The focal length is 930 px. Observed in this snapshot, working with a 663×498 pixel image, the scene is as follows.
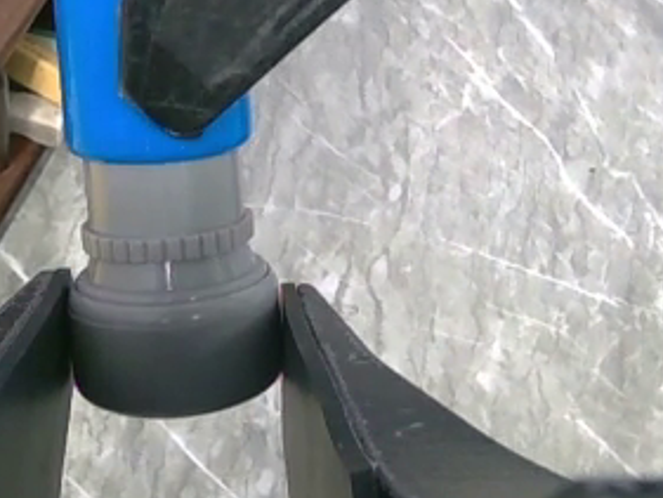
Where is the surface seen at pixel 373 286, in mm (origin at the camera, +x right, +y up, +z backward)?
(17, -16, -408)

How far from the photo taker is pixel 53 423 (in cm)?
12.3

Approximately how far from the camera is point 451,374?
405 mm

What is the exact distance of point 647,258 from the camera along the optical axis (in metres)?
0.456

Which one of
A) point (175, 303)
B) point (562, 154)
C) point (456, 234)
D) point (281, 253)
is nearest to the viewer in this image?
point (175, 303)

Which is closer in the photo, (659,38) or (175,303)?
(175,303)

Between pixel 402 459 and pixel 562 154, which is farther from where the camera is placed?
pixel 562 154

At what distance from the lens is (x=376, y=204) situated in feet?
1.384

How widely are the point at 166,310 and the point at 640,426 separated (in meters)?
0.344

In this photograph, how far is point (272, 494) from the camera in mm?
365

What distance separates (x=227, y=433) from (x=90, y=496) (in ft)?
0.191

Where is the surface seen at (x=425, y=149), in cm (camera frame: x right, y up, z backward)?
(4.3, 4.7, -44.0)

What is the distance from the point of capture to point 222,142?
12.8 centimetres

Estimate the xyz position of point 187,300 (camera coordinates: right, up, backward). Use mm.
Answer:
(-20, -7, -127)

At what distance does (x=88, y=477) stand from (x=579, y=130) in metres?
0.287

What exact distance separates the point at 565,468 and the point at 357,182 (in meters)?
0.149

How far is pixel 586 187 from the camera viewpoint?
0.460 meters

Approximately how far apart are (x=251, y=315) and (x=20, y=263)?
0.259 m

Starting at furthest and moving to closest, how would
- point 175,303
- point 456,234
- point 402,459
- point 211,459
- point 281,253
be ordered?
point 456,234 > point 281,253 > point 211,459 > point 175,303 > point 402,459

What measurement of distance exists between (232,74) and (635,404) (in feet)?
1.164

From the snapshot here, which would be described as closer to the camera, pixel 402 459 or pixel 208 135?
pixel 402 459

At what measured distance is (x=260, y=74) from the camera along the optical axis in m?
0.119

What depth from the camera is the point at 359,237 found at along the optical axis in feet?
1.358
